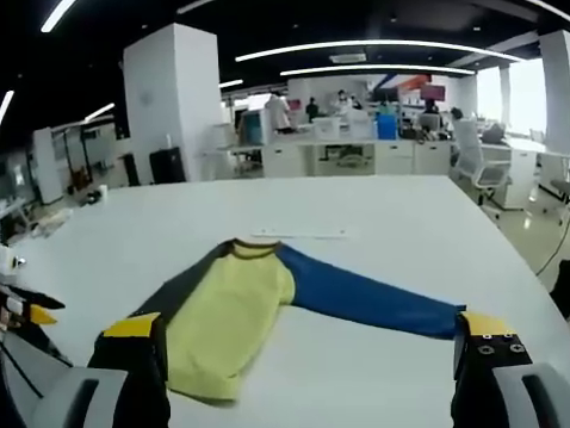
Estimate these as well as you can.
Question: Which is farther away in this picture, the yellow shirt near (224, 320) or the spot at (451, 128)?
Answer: The spot at (451, 128).

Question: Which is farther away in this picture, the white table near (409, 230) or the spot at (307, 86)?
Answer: The spot at (307, 86).

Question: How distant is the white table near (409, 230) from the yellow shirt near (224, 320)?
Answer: 52.3 centimetres.

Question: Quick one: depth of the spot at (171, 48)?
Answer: 236.2 centimetres.

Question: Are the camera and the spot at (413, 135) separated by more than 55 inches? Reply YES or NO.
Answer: YES.

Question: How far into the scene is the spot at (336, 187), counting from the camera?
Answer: 104.6 centimetres.

